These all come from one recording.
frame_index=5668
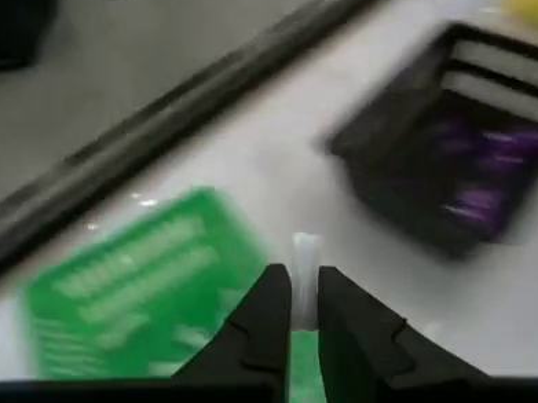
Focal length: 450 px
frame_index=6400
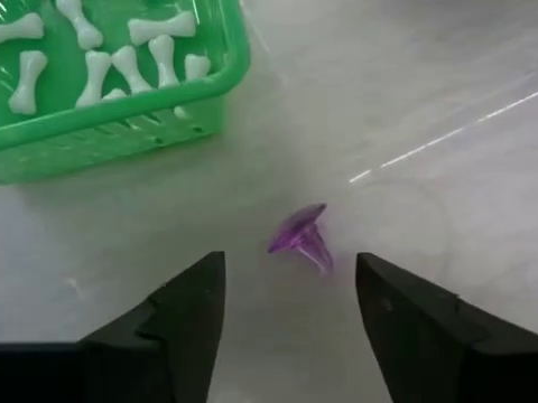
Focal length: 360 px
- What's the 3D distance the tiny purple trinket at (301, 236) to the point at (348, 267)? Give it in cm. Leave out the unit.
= 1.9
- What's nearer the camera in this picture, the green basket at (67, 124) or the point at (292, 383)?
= green basket at (67, 124)
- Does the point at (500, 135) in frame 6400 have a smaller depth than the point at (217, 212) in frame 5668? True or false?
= true
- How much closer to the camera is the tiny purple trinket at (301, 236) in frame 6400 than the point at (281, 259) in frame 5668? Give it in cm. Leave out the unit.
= 15.1
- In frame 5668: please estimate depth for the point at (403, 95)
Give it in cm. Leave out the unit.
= 30.1
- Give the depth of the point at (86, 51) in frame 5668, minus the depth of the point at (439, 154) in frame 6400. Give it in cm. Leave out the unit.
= 192.7
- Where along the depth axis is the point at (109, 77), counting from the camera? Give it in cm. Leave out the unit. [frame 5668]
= 190.6
